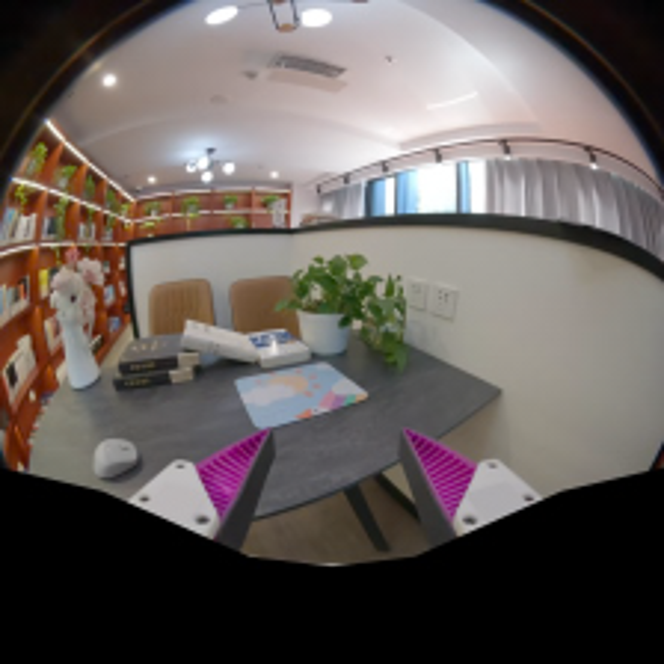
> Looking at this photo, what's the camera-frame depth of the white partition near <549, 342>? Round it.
43 cm.
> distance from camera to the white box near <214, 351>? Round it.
62 cm.
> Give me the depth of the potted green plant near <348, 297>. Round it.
67 cm.
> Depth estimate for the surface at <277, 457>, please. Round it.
37 cm.
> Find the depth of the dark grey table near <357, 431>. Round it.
45 cm.
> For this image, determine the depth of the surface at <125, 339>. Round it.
298 cm.
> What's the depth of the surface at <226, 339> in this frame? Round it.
67 cm.
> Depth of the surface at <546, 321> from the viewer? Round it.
43 cm.
